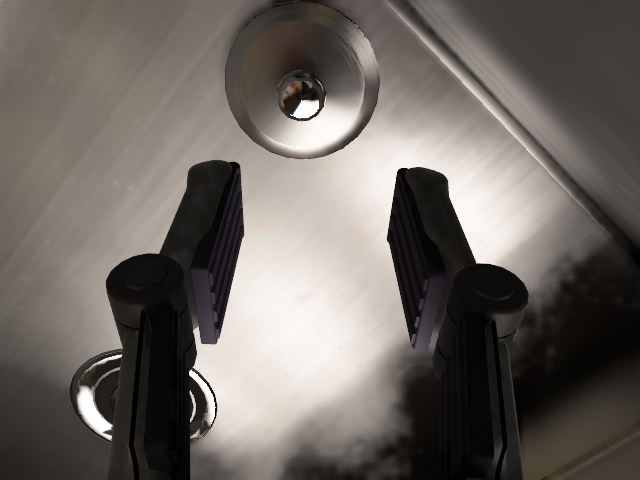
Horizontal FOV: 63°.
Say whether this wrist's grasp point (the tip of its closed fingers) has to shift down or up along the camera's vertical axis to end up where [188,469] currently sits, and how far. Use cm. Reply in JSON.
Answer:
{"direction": "down", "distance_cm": 4.3}

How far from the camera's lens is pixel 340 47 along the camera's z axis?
215 mm

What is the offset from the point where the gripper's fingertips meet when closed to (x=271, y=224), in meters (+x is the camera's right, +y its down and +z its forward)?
(-0.024, -0.005, 0.129)

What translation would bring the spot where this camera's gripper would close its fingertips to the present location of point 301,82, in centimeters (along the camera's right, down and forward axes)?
(-0.7, -6.0, 6.7)

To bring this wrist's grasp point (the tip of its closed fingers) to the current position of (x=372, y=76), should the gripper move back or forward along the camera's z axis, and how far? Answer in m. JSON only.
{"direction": "forward", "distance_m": 0.087}

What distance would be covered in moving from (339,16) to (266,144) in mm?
63

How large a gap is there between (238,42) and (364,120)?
63 millimetres

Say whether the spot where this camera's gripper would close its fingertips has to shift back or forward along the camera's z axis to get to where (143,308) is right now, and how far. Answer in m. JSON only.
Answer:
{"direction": "back", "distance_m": 0.040}

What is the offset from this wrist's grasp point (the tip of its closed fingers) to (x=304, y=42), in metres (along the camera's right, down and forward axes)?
(-0.006, -0.079, 0.078)

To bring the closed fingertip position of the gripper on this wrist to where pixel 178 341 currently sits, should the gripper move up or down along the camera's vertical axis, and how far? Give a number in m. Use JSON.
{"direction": "down", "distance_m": 0.021}

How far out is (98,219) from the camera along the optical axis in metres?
0.263

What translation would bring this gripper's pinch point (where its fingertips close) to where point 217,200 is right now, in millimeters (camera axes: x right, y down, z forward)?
(-24, -7, -13)

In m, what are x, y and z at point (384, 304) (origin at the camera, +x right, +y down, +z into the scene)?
(0.036, 0.036, 0.291)

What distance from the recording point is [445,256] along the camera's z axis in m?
0.113

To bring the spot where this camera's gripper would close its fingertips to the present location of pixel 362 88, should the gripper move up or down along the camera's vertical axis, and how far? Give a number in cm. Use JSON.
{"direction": "up", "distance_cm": 6.3}

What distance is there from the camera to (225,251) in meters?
0.121

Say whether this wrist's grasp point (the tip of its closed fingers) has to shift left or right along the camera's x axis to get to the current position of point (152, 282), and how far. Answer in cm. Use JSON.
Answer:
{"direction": "left", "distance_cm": 3.1}

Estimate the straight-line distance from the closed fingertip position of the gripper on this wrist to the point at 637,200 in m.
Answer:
0.093

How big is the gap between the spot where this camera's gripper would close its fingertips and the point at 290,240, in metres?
0.134

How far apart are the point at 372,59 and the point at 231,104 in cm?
6.4
